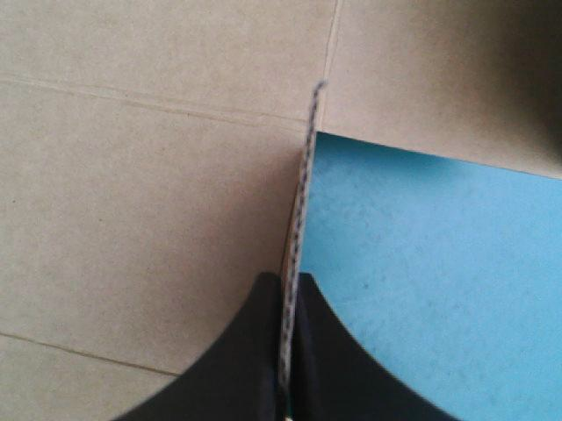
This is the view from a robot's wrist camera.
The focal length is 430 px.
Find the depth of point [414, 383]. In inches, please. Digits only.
9.0
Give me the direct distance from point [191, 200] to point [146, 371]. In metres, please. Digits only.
0.088
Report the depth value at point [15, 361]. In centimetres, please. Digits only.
21.3
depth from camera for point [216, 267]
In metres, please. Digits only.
0.220
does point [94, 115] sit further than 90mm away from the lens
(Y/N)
Y
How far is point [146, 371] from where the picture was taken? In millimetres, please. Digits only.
219
